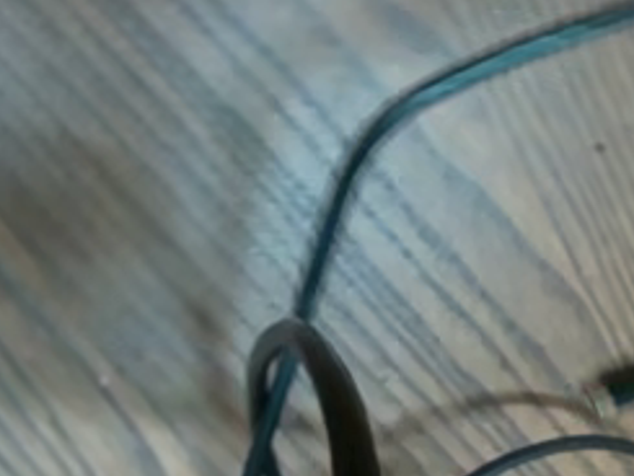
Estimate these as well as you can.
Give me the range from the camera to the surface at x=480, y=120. About 230 millimetres
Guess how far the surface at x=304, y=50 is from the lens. About 215 millimetres
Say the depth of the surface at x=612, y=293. About 250 millimetres
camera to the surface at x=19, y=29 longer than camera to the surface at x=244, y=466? Nope
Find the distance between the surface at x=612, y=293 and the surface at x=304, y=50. About 118 millimetres
